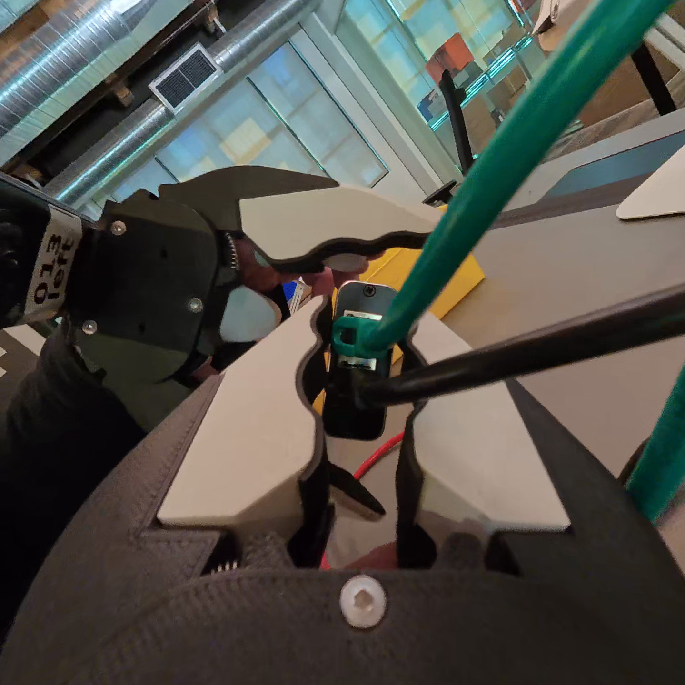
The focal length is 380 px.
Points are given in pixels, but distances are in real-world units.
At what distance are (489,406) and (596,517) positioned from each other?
2.8cm

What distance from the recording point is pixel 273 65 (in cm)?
491.4

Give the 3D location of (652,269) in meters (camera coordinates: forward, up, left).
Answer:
(0.269, 0.054, -0.228)

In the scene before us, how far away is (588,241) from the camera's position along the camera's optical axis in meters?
0.360

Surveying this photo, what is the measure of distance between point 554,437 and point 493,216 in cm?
4.6

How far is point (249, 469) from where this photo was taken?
7.2 centimetres

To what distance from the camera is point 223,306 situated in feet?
0.546

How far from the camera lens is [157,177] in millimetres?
4868

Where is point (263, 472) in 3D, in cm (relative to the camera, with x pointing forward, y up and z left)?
(7.1, -2.4, 1.4)

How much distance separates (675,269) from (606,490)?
27.3cm

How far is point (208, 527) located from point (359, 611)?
0.027m

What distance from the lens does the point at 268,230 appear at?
152 millimetres

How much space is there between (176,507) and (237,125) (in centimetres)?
579.0

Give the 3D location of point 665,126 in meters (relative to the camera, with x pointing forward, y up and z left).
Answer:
(0.423, 0.251, -0.376)

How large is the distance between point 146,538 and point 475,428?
0.204 ft

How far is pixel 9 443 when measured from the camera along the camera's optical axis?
28.0 centimetres

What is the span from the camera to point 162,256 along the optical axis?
0.155 metres

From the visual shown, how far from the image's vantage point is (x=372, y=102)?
489.8cm
